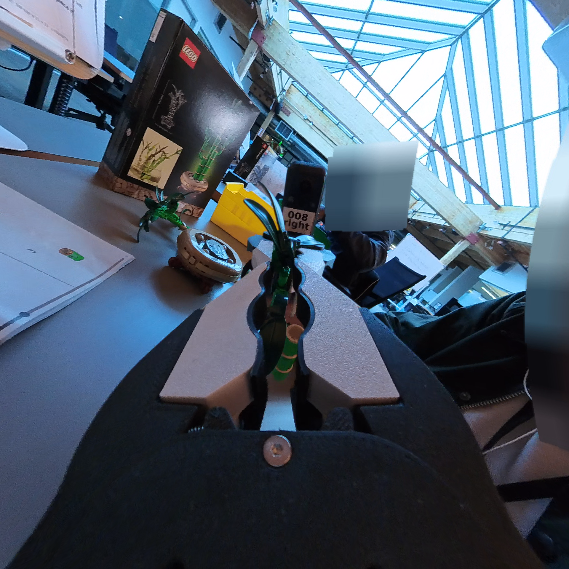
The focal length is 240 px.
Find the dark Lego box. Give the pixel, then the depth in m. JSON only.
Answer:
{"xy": [181, 113], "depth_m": 0.390}

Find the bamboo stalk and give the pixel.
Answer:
[287, 351]

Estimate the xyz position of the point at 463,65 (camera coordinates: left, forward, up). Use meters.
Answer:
(-3.660, 4.869, 4.464)

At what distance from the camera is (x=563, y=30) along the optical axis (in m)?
1.497

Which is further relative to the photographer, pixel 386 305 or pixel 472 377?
pixel 386 305

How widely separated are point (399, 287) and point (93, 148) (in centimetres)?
135.7

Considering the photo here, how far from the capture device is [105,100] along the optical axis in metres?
2.211

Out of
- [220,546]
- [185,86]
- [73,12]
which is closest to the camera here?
[220,546]

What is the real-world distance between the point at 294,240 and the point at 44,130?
54.7 cm

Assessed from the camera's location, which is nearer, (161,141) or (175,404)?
(175,404)

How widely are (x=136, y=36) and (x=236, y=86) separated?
19.990 feet

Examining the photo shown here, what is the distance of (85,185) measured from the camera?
0.358 m

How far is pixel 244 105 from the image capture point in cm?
45.4

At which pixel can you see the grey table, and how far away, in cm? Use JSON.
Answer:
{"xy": [92, 308], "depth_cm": 21.2}

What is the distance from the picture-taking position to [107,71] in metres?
1.815

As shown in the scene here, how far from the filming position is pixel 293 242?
5.94 inches

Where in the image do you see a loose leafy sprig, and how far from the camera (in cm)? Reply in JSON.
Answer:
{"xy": [163, 209], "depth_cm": 36.9}

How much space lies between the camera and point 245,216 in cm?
59.3

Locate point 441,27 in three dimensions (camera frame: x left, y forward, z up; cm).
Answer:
(-308.3, 468.2, 503.6)

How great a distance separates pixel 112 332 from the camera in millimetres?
206
